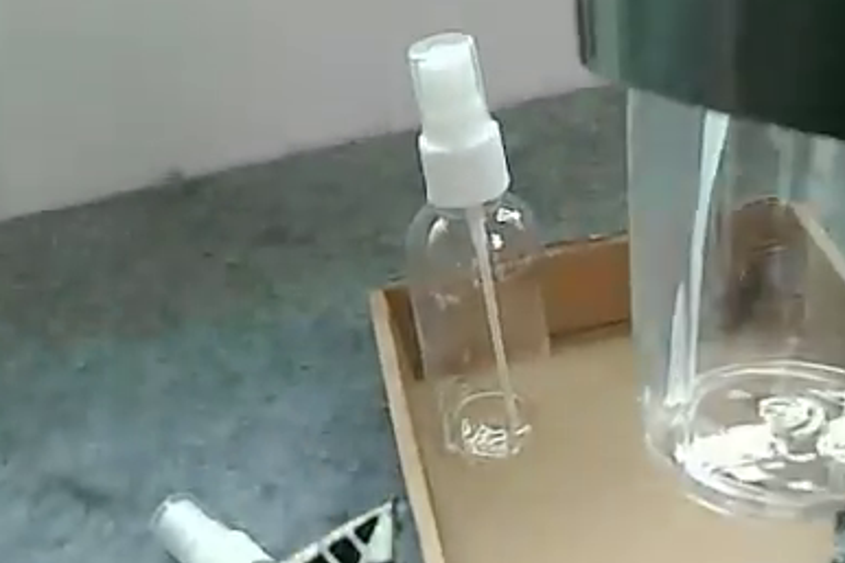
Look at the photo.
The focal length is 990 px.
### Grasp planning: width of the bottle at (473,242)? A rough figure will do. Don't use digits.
thirty-eight millimetres

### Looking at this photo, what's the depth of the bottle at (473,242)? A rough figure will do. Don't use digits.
two hundred seventy-seven millimetres

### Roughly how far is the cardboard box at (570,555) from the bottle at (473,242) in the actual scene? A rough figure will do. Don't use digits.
one hundred three millimetres

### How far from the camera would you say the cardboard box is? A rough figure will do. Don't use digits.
three hundred eight millimetres

